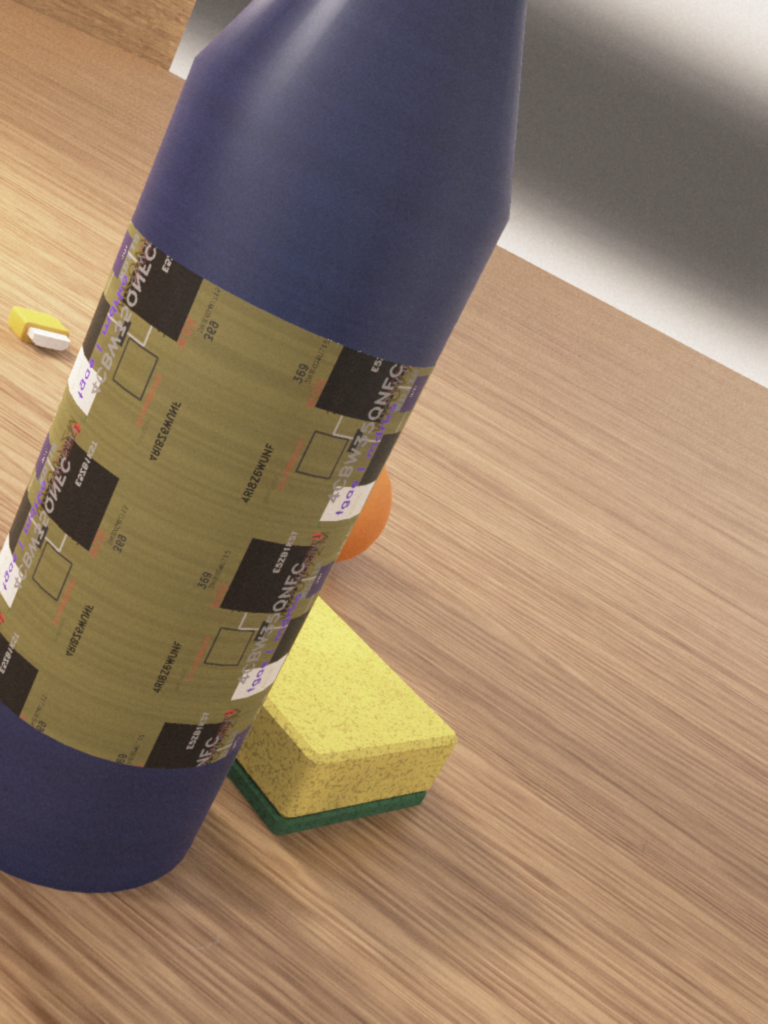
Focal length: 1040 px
What is the direct line distance between the plug at (38, 329) and the point at (123, 310)? (in cm) Leave out the unit.
41.1
Let me know the depth of the point at (123, 310). (in cm) Leave out the unit.
21.8
Is the point at (187, 494) at a shallower depth than the plug at (38, 329)? Write 1 for yes and 0 for no.
1
Give me the direct distance from the point at (187, 494) to the point at (48, 574). (in cm) Leave out the unit.
4.0
Is the point at (218, 798) nearer the camera than the point at (48, 574), or is it the reverse?
point at (48, 574)
How far does the camera sit from the point at (311, 356)? (in cm) Leave out the unit.
20.9
Depth reading at the point at (145, 237)? (in cm) Leave out the unit.
21.5
